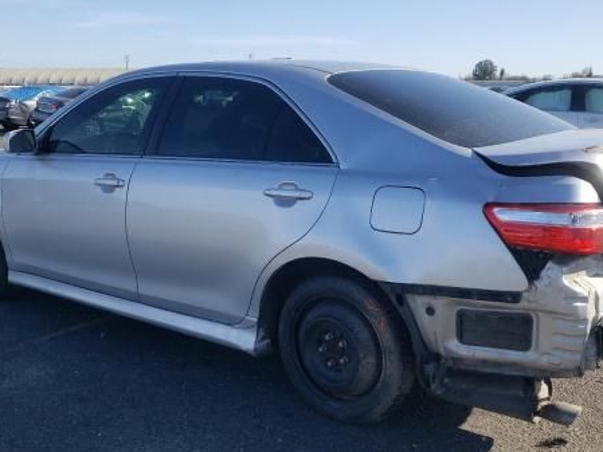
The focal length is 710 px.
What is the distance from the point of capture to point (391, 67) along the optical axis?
410 cm

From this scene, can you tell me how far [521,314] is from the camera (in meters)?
2.75

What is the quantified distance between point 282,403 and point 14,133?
8.62 ft

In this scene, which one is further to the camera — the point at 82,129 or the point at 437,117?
the point at 82,129

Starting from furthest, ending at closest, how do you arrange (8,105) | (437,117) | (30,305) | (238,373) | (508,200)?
(8,105) → (30,305) → (238,373) → (437,117) → (508,200)

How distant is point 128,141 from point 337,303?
5.71 feet

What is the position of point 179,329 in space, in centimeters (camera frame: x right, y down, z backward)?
(-67, 56, -388)

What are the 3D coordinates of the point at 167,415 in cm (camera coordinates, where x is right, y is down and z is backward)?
(-67, 94, -351)

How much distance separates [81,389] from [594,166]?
277 cm

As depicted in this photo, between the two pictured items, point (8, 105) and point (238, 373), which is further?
point (8, 105)

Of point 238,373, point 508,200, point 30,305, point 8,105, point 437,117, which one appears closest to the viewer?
point 508,200

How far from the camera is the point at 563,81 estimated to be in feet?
34.9

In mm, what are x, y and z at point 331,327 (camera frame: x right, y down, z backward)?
(140, 483, -3352)

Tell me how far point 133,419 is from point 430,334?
1.54m

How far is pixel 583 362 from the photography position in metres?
2.72

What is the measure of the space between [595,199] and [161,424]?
2.21 metres

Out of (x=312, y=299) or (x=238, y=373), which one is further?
(x=238, y=373)

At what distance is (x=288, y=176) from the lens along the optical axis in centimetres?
340

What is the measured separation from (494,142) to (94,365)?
2.55 metres

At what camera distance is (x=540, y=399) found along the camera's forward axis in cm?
290

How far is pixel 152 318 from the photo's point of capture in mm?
4003

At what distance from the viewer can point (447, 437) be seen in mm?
3239

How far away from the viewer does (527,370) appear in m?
2.82
